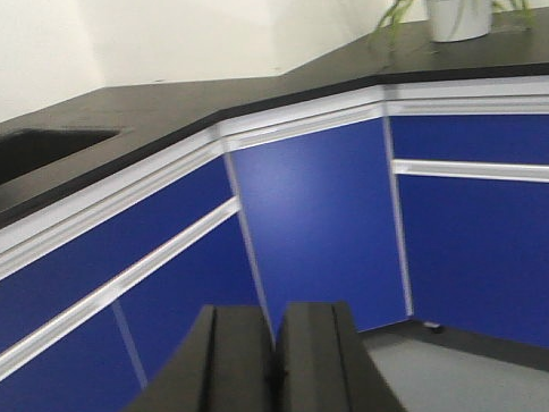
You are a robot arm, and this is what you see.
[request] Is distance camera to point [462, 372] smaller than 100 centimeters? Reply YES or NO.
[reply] NO
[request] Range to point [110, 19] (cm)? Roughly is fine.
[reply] 168 centimeters
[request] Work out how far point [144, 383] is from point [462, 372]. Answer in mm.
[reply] 815 millimeters
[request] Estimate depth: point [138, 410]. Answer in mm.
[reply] 80 millimeters
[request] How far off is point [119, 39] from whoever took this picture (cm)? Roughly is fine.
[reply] 170 centimeters
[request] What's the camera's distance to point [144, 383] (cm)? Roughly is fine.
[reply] 109 centimeters
